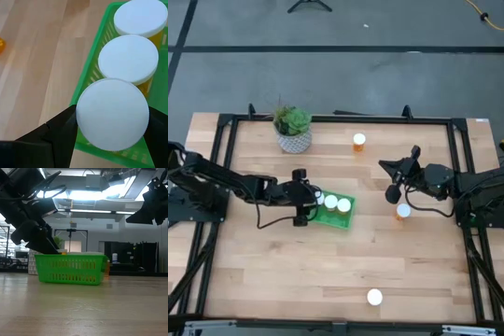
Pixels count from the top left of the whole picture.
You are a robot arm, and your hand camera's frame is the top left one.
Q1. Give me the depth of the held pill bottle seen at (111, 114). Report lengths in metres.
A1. 0.091 metres

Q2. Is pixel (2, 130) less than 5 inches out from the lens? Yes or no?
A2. no

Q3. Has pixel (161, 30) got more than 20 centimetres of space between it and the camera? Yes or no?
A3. no

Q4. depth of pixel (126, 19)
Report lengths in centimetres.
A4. 13.5 centimetres

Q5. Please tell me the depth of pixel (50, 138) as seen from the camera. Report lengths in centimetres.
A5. 6.2 centimetres

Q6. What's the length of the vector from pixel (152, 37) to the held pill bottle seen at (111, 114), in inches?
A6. 3.1 inches

